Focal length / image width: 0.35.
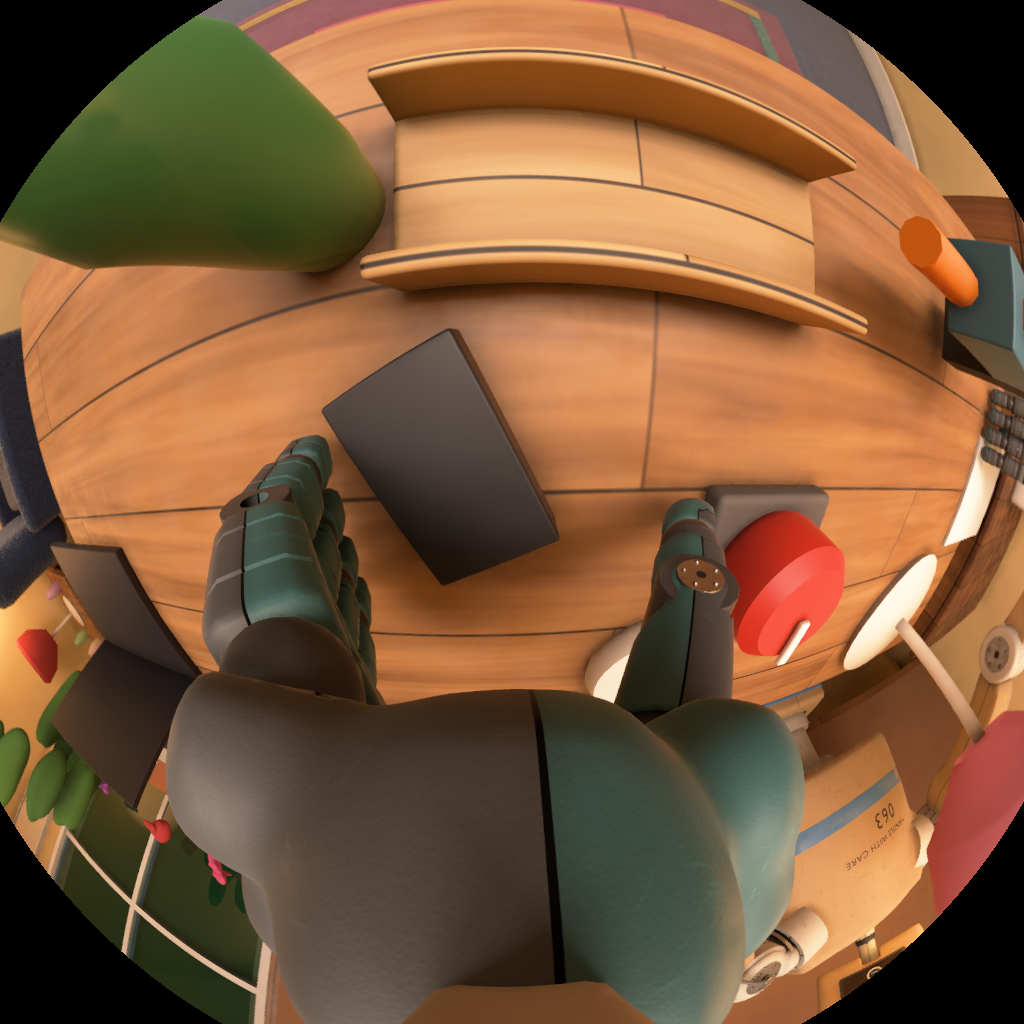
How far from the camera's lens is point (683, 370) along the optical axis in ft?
0.55

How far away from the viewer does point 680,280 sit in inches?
4.27

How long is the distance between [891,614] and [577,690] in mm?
464

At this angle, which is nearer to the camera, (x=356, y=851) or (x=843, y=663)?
(x=356, y=851)

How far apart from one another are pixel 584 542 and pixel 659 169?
22.2 cm

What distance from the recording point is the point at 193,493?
197 mm

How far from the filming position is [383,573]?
23.1cm

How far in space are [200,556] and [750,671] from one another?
1.888ft

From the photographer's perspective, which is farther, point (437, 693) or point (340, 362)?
point (437, 693)

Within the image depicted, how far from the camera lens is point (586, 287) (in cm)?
14.9

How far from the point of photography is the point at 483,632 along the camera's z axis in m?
0.26

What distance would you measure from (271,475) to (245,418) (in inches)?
4.84

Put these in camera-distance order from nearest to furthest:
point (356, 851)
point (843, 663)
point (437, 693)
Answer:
point (356, 851) < point (437, 693) < point (843, 663)

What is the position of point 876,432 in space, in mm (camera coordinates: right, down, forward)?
(304, -66, 178)

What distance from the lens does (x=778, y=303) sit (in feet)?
0.34

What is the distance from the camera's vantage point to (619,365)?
0.552ft

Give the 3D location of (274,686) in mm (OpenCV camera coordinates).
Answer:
(-31, 23, 35)

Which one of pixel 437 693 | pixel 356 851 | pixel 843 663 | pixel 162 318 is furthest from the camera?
pixel 843 663

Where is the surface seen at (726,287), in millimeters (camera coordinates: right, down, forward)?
(85, -89, 103)

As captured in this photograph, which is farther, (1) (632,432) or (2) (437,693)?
(2) (437,693)

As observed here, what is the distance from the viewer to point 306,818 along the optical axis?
2.0cm

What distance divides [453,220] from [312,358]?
104 millimetres

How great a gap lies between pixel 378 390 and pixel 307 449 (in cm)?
4.2
